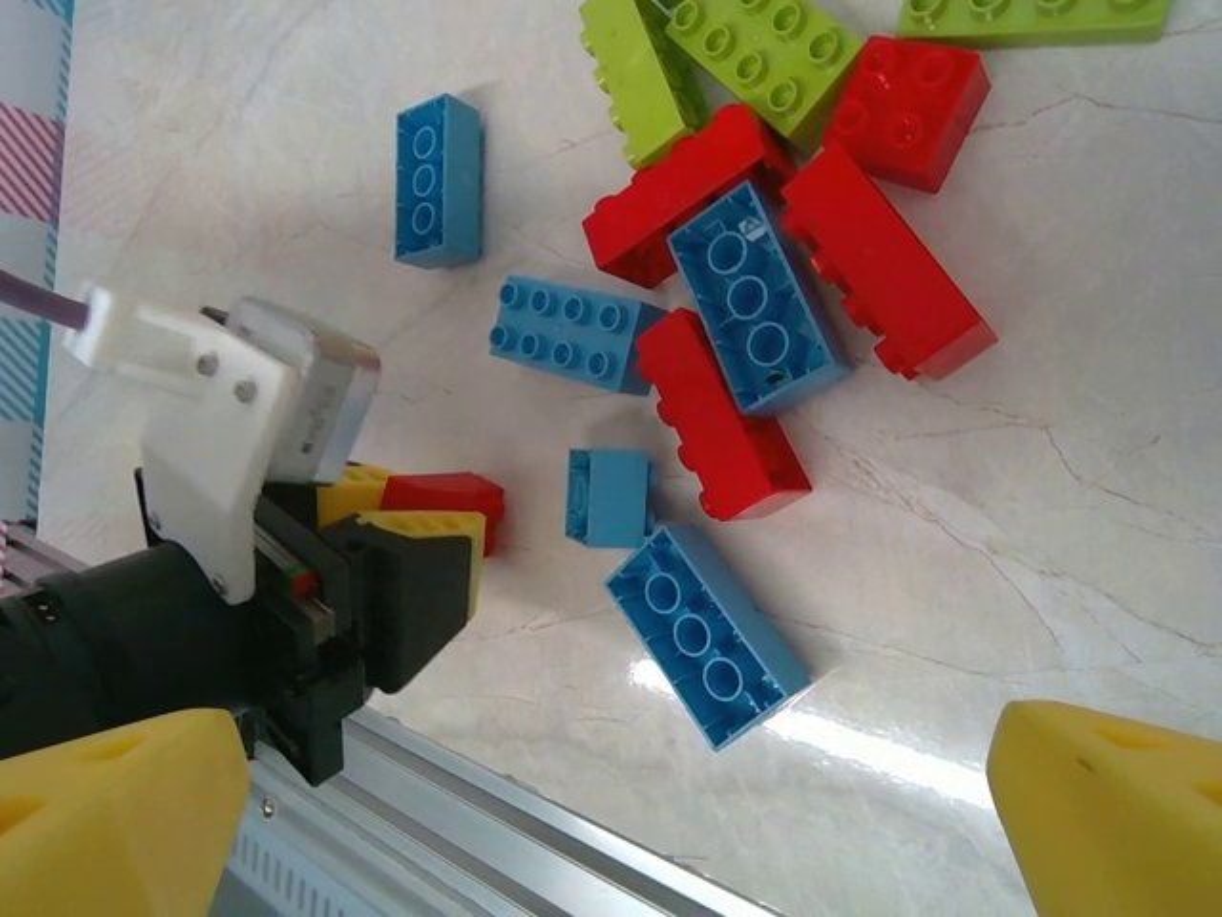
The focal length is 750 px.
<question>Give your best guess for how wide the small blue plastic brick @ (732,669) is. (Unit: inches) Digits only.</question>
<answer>1.4</answer>
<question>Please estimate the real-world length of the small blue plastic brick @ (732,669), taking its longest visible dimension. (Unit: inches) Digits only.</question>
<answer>2.5</answer>
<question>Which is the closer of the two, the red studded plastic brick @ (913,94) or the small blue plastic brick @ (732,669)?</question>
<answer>red studded plastic brick</answer>
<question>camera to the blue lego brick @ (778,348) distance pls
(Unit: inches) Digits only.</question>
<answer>8.9</answer>
